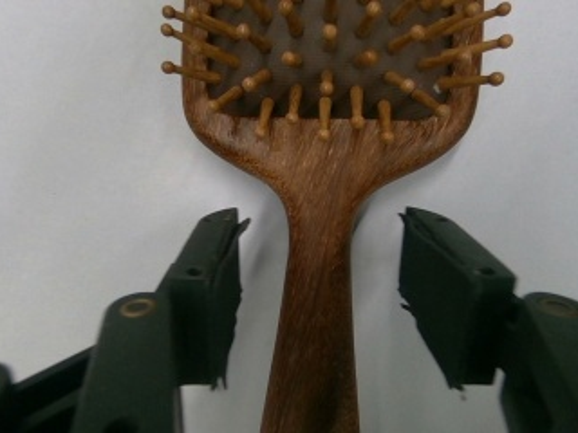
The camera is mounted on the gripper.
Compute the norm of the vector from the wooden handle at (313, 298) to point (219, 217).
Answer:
Somewhere around 0.032 metres.
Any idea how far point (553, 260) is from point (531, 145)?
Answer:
0.037 metres
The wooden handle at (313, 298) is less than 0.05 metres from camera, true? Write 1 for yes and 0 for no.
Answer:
0
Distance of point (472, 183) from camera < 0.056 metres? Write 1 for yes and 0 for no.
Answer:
0
